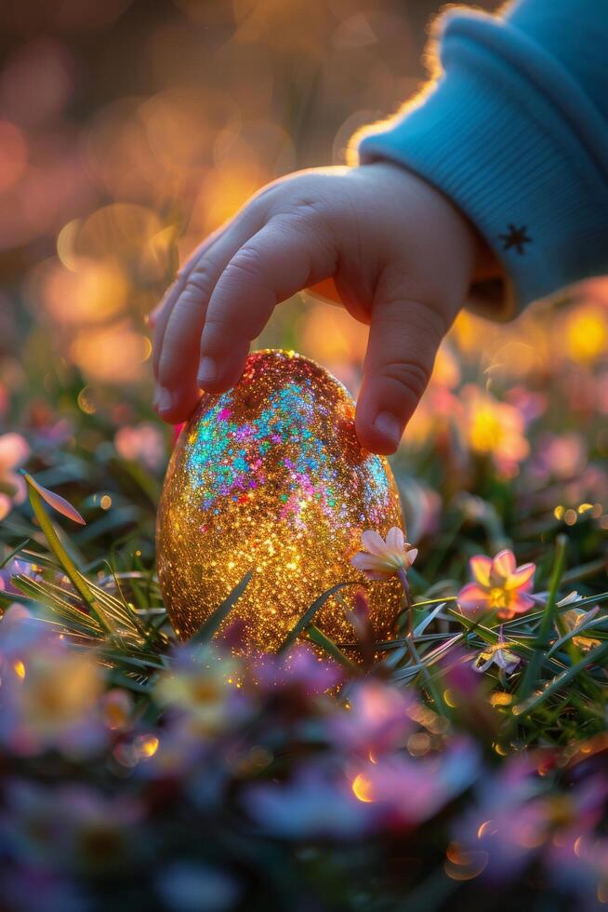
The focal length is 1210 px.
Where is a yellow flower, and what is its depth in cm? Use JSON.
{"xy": [497, 586], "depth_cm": 28.1}
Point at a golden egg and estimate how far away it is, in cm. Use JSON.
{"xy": [273, 506], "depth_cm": 28.4}
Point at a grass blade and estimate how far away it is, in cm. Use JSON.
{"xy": [63, 555], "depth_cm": 27.8}
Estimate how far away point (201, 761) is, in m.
0.215
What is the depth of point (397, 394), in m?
0.296
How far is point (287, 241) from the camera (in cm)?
28.8
